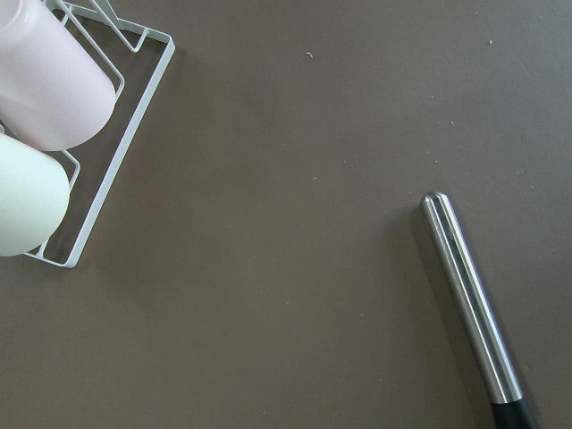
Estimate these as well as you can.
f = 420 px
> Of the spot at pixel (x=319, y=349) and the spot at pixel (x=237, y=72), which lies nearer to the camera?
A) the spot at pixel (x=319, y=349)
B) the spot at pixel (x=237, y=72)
A
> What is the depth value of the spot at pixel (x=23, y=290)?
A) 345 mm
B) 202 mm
A
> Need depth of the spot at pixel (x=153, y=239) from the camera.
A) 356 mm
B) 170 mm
A
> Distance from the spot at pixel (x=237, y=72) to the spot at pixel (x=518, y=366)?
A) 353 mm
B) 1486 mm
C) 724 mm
A
